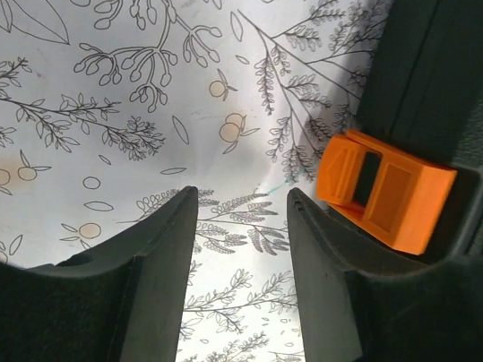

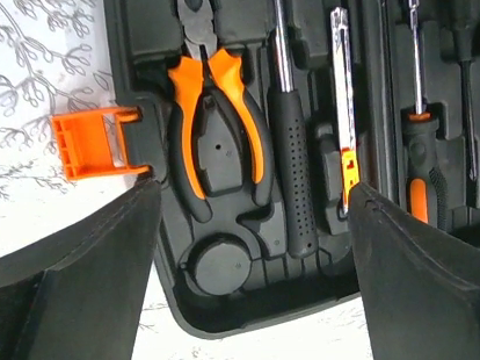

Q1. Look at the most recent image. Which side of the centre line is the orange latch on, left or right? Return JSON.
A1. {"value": "left"}

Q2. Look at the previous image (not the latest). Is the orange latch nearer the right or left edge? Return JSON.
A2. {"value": "right"}

